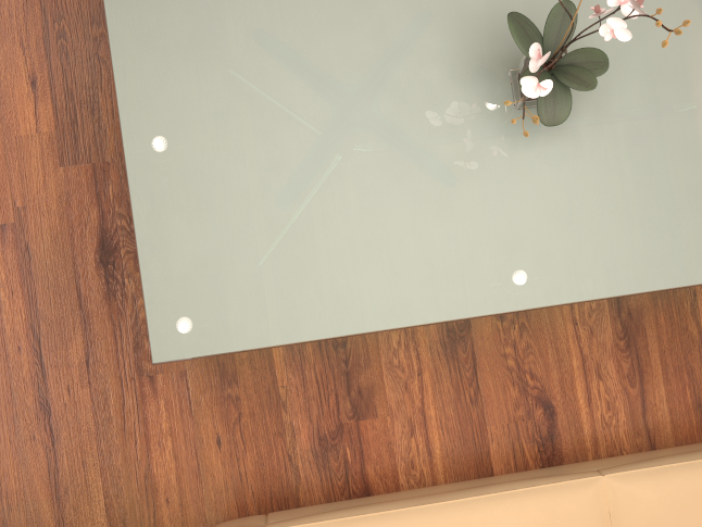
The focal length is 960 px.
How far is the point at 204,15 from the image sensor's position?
199 cm

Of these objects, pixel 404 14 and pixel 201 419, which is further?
pixel 201 419

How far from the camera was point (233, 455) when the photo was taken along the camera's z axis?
8.05 feet

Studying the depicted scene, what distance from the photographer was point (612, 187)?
2008mm

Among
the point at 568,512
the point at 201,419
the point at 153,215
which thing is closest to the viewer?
the point at 153,215

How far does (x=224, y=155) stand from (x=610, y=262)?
2.71ft

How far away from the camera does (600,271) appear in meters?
1.99

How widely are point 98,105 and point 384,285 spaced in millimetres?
1024

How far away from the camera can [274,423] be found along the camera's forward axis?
97.2 inches

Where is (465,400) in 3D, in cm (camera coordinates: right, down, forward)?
(30, 36, 250)

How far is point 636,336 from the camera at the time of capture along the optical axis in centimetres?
255

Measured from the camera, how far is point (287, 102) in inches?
78.1

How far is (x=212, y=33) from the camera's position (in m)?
1.99

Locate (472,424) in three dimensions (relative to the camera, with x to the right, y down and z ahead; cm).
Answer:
(32, 42, 250)

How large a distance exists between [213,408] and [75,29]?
105cm

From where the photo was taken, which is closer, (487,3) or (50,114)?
(487,3)

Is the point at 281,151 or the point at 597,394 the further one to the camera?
the point at 597,394

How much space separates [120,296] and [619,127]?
1.30 metres

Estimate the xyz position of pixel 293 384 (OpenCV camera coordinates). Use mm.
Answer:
(-148, 313, 2480)

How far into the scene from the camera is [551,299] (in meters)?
1.98

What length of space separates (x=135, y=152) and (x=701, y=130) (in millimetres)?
1184

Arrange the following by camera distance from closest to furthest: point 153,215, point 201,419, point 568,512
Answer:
point 153,215 → point 568,512 → point 201,419

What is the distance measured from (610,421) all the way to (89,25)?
5.64 feet
